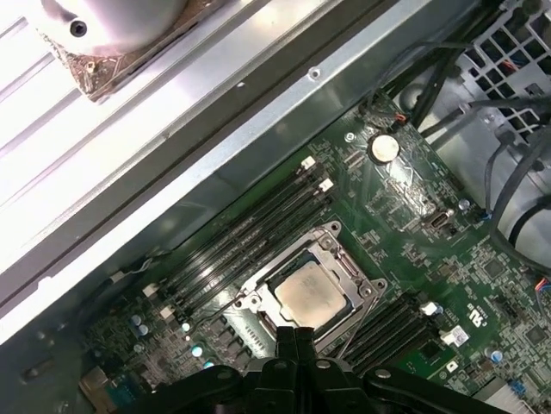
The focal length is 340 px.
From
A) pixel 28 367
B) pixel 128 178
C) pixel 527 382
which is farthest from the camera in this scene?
pixel 527 382

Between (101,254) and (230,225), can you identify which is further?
(230,225)

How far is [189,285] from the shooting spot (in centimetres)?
26.1

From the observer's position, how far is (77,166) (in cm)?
29.2

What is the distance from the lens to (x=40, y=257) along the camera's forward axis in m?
0.114

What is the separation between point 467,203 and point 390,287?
8.6cm

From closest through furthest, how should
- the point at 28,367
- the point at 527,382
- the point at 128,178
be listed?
the point at 128,178
the point at 28,367
the point at 527,382

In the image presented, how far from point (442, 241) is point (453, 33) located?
0.162 metres

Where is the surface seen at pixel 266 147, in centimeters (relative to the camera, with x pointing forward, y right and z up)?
(19.2, -0.4, 3.6)

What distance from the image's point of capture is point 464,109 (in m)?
0.272

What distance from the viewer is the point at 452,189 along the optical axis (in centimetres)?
26.0

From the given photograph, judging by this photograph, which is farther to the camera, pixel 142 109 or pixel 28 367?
pixel 142 109

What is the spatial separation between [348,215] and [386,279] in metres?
0.057

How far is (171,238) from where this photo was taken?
0.833ft

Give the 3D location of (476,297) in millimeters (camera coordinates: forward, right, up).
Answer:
(257, 154, -66)

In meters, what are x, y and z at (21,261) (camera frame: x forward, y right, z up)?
(0.114, -0.085, -0.017)

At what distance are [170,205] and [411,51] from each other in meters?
0.217

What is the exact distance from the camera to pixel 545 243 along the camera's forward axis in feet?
0.884

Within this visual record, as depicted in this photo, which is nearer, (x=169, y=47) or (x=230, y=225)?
(x=230, y=225)

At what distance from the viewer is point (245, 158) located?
180 mm

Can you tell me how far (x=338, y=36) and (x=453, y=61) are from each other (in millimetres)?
199

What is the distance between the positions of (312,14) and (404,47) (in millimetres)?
112

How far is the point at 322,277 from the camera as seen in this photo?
0.252 metres
